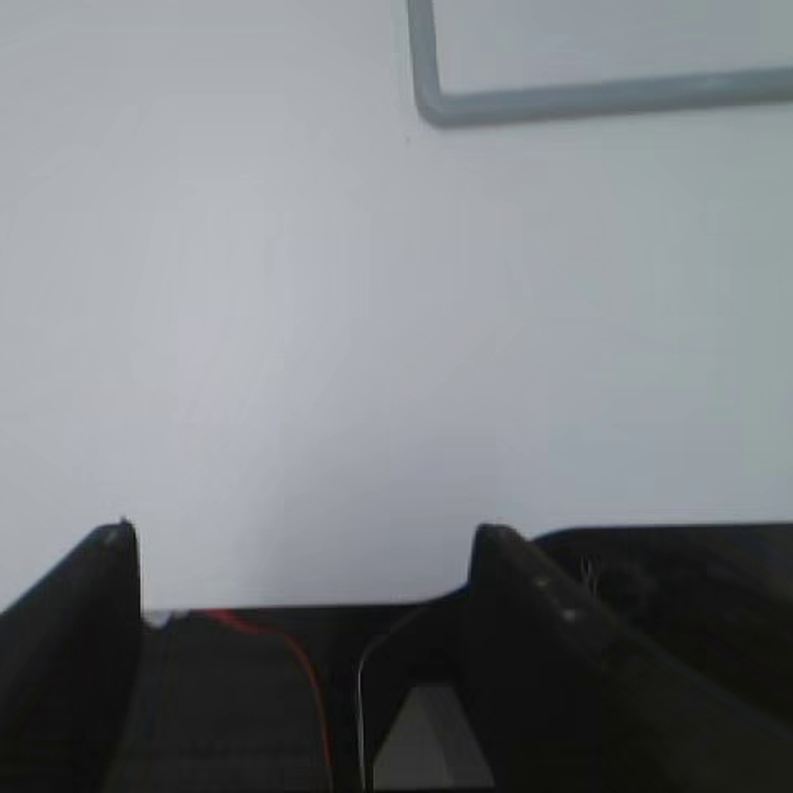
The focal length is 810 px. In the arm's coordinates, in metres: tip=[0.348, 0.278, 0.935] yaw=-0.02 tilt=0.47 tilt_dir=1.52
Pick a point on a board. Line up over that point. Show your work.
Board: at (582, 93)
Where the gripper would land: (288, 518)
Offset right in the image ≈ 0.107 m
Offset up in the image ≈ 0.157 m
Image right, in the arm's axes = (cos(yaw), sin(yaw)) = (cos(-0.02), sin(-0.02)) = (1.000, -0.020)
Image up, in the arm's axes = (-sin(yaw), cos(yaw)) = (0.020, 1.000)
Move = offset right · image right + offset up · image up = 0.107 · (1.000, -0.020) + 0.157 · (0.020, 1.000) = (0.110, 0.155) m
New position = tip + move = (0.348, 0.278) + (0.110, 0.155) = (0.458, 0.433) m
Length of the move = √(0.110² + 0.155²) = 0.190 m
Already lined up (within 0.02 m)? 0.190 ≥ 0.02, so no
